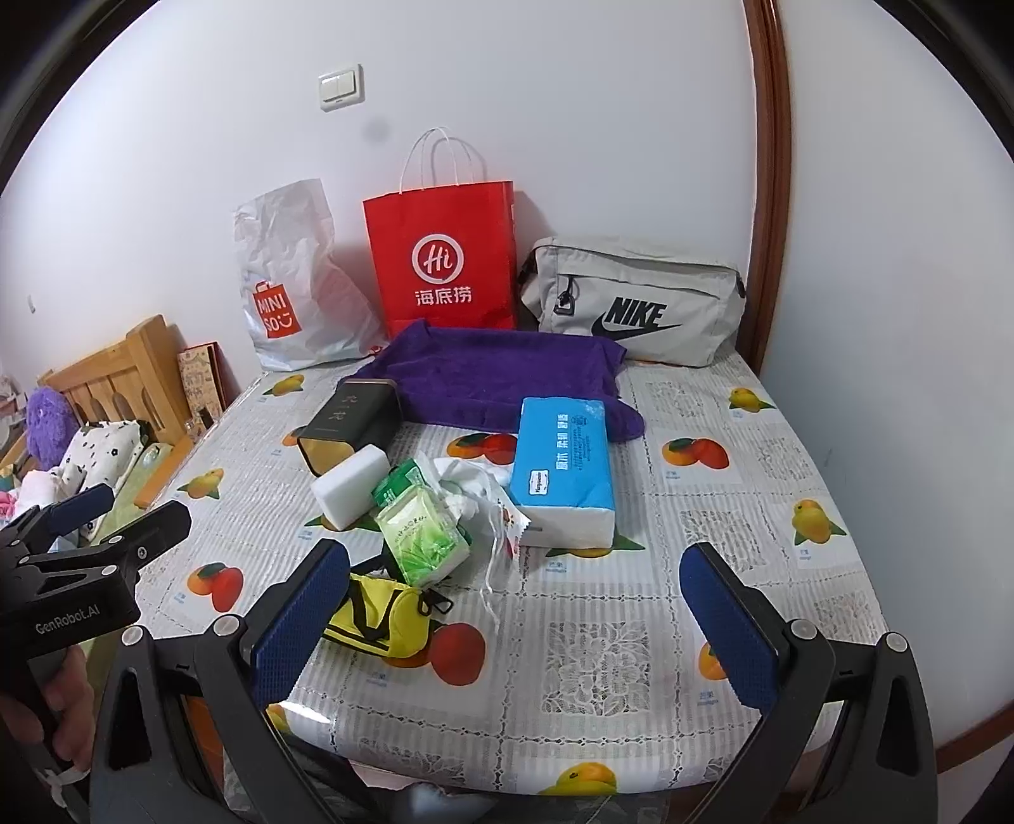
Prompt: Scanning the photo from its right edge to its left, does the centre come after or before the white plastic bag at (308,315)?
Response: before

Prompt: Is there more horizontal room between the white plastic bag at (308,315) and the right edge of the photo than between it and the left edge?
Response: yes

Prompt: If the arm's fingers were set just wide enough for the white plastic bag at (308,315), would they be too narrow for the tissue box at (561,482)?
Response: no

